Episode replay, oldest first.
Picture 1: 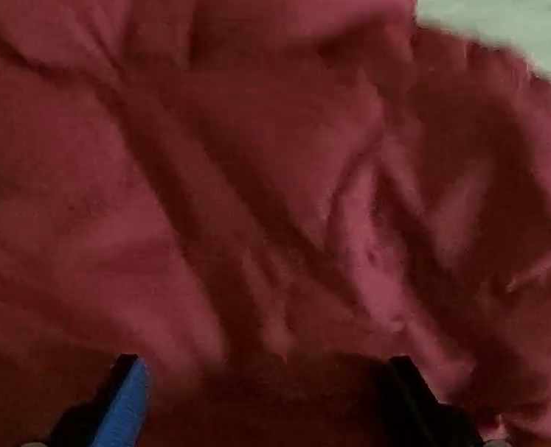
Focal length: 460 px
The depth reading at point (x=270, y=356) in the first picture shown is 12.1 centimetres.
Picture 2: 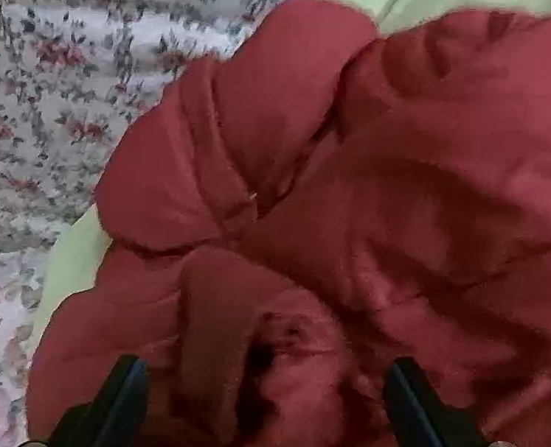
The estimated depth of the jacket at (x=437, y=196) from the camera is 14.2 centimetres.
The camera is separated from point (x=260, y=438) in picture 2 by 14.6 centimetres.
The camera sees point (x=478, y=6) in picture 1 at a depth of 26.3 centimetres.
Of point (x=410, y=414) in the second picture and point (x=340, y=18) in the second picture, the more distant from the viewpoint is point (x=340, y=18) in the second picture.
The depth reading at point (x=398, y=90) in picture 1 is 13.8 centimetres.
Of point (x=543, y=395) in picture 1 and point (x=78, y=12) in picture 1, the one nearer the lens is point (x=543, y=395) in picture 1.
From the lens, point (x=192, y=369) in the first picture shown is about 12.3 centimetres away.
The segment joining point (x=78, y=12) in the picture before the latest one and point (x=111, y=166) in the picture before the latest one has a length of 12.2 centimetres.
